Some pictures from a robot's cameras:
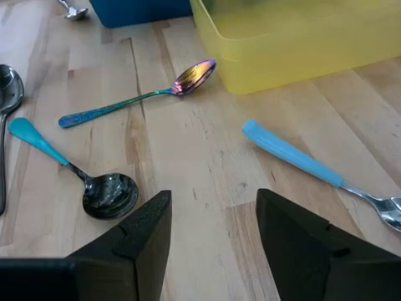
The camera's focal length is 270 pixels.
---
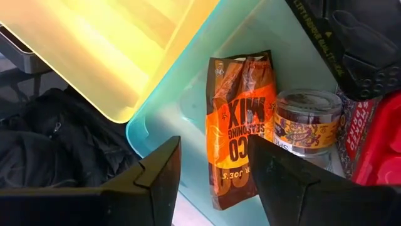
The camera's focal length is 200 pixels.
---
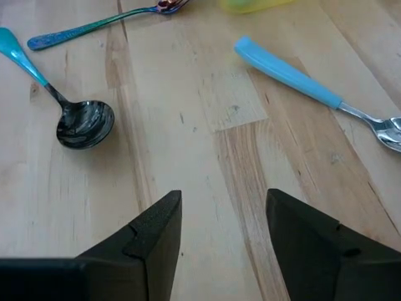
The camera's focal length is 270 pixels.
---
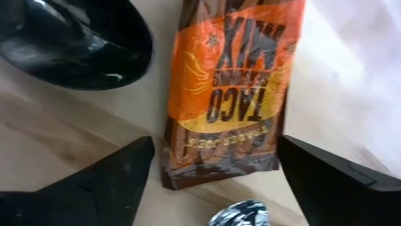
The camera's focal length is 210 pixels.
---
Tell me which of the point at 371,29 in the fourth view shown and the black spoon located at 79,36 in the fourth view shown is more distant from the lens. The point at 371,29 in the fourth view shown.
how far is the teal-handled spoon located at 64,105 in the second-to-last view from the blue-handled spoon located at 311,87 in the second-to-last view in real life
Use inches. ~7.2 inches.
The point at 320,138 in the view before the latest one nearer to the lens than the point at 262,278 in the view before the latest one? No.
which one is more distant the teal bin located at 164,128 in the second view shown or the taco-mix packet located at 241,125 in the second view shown The teal bin.
